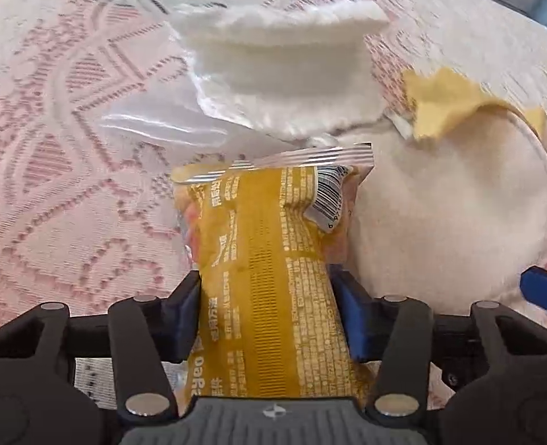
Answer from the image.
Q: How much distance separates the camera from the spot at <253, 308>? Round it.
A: 0.12 meters
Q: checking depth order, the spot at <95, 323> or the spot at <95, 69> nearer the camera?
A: the spot at <95, 323>
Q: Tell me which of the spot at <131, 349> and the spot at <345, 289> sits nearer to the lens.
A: the spot at <131, 349>
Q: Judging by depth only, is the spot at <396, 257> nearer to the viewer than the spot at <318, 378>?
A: no
